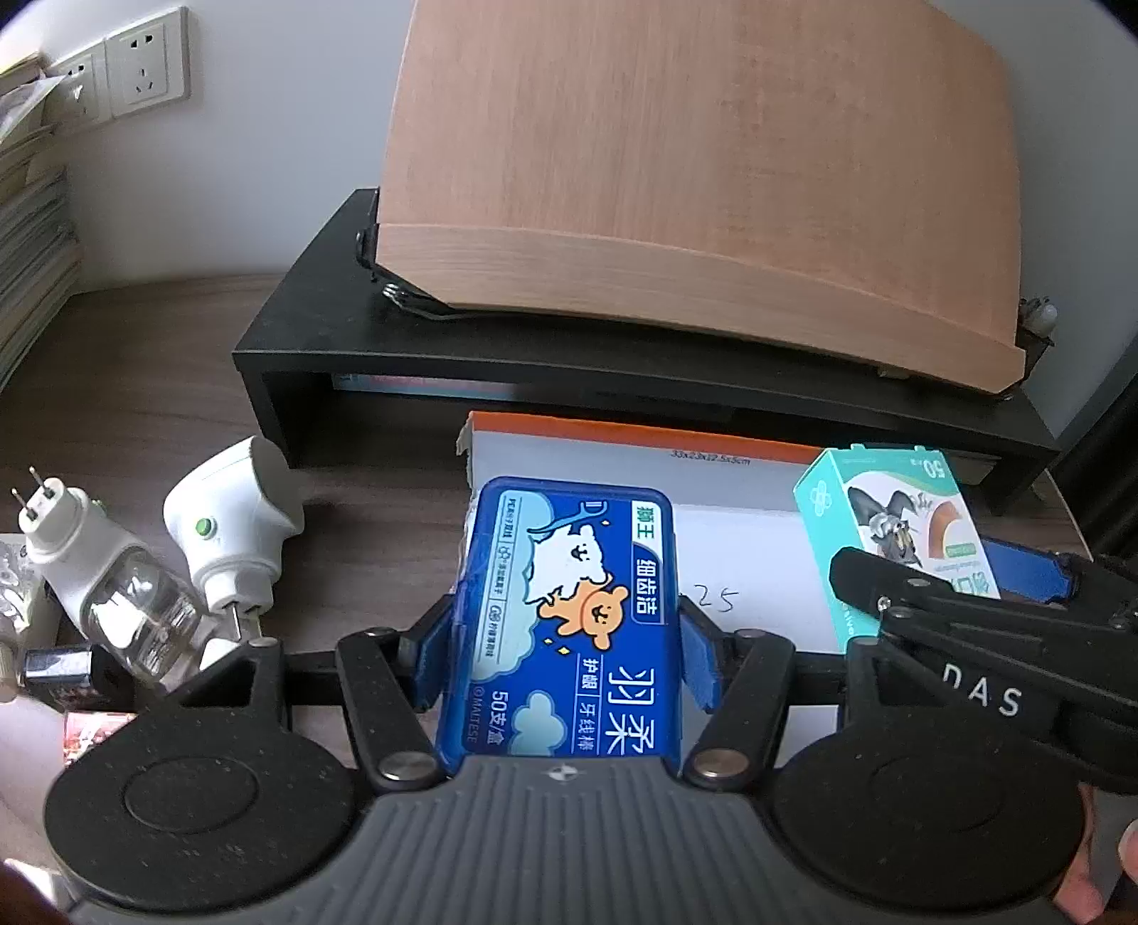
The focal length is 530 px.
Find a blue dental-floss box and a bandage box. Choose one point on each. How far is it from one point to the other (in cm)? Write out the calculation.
Blue dental-floss box: pixel (567, 624), depth ≈ 12.8 cm
Bandage box: pixel (898, 505), depth ≈ 17.0 cm
Offset in the image plane ≈ 12.6 cm
Depth offset = 17.0 − 12.8 = 4.2 cm
Total distance = √(offset in the image plane² + depth offset²) = √(12.6² + 4.2²) = 13.3 cm
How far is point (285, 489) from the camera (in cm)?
20.9
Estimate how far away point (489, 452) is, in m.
0.233
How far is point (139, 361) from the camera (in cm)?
28.3
